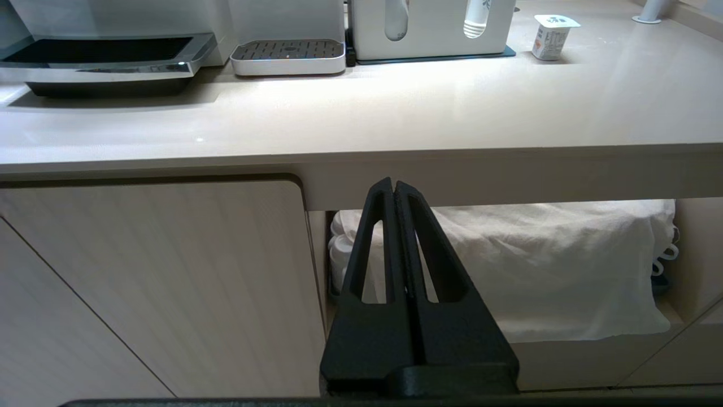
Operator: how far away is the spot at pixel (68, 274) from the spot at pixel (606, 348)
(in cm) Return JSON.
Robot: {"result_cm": 113.1}
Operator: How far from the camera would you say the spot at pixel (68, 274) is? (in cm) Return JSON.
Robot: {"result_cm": 58.8}
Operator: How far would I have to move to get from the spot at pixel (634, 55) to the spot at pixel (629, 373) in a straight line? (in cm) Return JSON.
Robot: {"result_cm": 84.9}
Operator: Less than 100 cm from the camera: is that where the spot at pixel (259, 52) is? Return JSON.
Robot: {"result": true}
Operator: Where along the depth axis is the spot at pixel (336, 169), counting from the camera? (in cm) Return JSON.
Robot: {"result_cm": 46.7}
